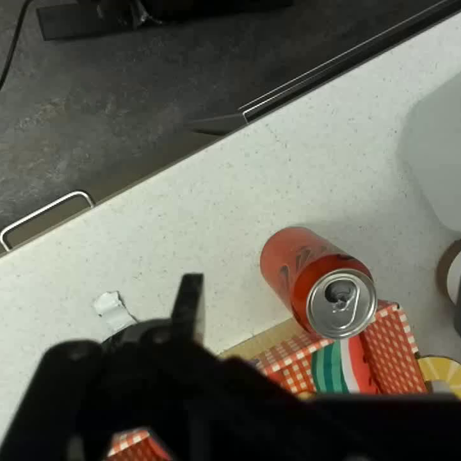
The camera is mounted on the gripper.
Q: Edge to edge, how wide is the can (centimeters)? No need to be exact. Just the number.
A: 6
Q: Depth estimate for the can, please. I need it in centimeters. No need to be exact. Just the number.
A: 33
